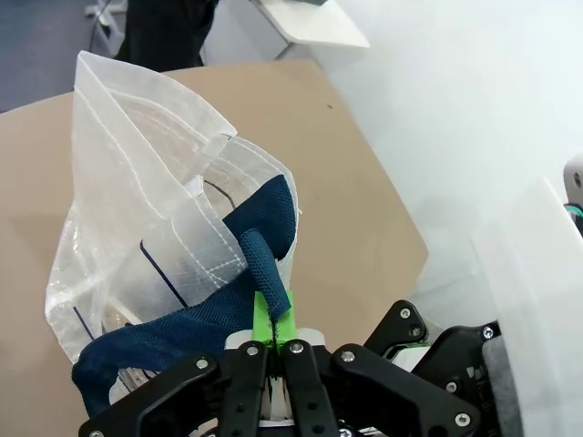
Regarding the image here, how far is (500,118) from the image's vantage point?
102.2 cm

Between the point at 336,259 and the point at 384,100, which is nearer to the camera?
the point at 336,259

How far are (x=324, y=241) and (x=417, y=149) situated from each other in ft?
3.097

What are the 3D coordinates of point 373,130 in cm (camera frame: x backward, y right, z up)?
(-139.5, 36.2, 41.0)

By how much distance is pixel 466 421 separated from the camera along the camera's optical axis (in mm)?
67

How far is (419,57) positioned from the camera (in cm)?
113.0

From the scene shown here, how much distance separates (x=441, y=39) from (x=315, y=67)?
0.661 m

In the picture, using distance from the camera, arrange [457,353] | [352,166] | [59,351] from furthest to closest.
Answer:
[352,166], [59,351], [457,353]

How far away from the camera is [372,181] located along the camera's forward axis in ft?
2.433

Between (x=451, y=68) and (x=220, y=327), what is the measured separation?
129.8 centimetres

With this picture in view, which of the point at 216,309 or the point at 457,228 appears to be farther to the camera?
the point at 457,228

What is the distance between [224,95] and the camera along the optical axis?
1.729 feet

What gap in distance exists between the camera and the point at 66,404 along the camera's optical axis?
0.237 m

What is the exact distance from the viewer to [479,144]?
111.3 cm

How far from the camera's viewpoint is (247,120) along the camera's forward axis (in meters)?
0.541

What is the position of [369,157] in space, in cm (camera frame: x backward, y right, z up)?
(-77.6, 18.9, 15.9)

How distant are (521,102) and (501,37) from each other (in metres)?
0.252

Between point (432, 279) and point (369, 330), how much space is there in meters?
1.084

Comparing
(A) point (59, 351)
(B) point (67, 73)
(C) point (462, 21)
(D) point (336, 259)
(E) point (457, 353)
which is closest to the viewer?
(E) point (457, 353)

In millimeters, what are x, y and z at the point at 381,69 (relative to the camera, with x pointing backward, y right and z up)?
(-1252, 378, 646)

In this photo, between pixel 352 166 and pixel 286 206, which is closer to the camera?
pixel 286 206

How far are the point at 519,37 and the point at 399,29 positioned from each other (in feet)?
1.599

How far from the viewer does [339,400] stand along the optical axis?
0.101 metres
